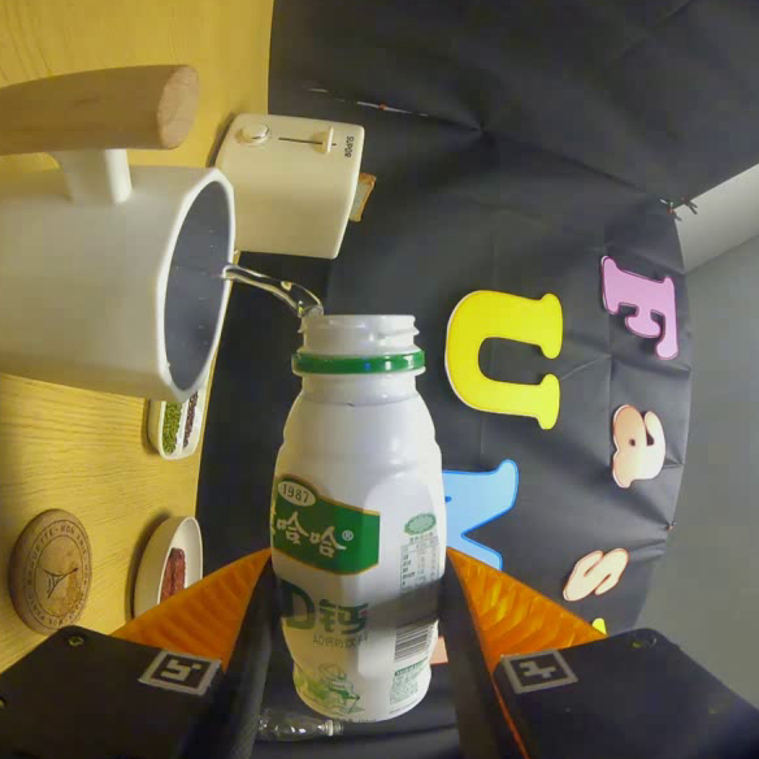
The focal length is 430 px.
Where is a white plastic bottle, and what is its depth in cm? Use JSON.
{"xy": [358, 515], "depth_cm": 10.4}
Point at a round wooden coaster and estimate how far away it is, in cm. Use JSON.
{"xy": [51, 550], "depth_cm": 17.5}
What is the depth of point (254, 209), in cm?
44.8
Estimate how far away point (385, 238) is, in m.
0.85
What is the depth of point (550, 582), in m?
0.84
